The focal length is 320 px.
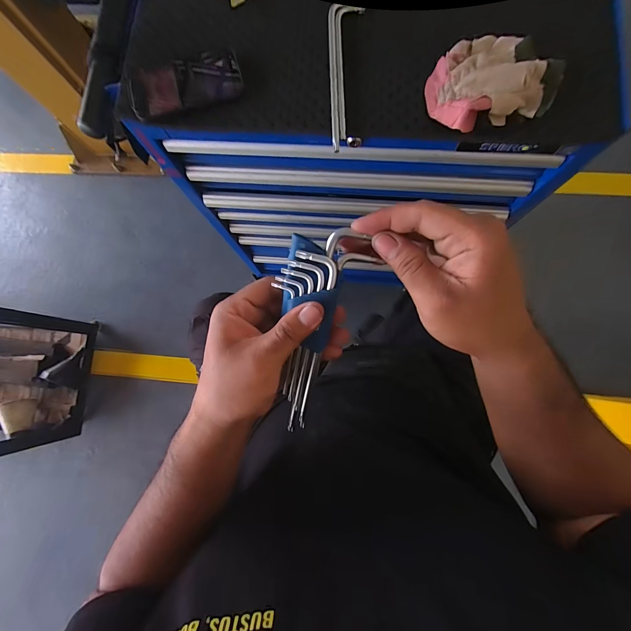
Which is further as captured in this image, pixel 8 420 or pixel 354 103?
pixel 8 420

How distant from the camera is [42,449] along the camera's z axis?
133.5 centimetres

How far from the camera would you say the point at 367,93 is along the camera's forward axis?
0.432 m

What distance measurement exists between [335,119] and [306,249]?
290 millimetres

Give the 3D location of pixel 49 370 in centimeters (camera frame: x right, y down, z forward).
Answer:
(-104.9, 21.6, 124.6)

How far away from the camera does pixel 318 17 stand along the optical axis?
45.6 cm

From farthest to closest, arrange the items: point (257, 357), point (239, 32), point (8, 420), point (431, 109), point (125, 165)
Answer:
point (125, 165)
point (8, 420)
point (239, 32)
point (431, 109)
point (257, 357)

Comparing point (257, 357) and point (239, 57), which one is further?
point (239, 57)

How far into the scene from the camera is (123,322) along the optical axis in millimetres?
1597

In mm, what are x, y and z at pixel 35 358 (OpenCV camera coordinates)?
(-1160, 177, 1311)

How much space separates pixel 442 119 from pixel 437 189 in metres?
0.221

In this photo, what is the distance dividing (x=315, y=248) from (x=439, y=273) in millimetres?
87

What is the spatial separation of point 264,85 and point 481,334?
0.447 metres

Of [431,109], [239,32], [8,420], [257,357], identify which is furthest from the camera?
[8,420]

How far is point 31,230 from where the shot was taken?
161.4 centimetres

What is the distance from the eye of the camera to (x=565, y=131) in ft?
1.336

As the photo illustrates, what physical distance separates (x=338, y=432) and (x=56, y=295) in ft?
5.981

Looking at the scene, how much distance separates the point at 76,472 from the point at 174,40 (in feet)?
5.563

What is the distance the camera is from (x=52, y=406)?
4.251ft

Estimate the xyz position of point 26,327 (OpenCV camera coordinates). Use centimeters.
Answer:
(-123.5, 5.3, 135.3)

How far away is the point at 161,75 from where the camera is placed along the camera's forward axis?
44.4 centimetres

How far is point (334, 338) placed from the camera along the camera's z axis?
0.828 feet
